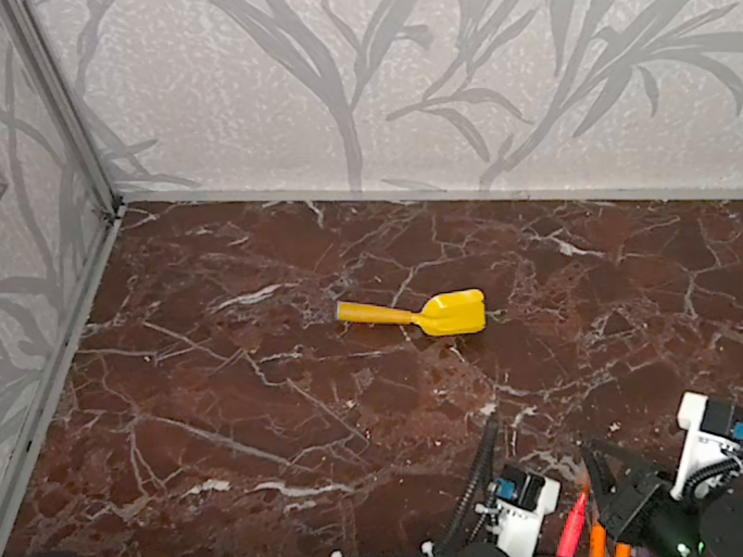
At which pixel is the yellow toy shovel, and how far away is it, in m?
(453, 312), 1.099 m
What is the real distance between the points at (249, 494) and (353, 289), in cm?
32.0
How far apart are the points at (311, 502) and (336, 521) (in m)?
0.040
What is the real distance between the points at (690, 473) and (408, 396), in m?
0.437
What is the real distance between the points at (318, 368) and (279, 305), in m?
0.123
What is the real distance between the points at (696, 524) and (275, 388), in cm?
57.3
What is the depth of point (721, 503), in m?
0.583
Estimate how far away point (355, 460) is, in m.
0.960
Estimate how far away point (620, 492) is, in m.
0.693
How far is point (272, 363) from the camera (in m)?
1.056
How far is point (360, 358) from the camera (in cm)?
105.5
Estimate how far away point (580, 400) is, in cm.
101.7
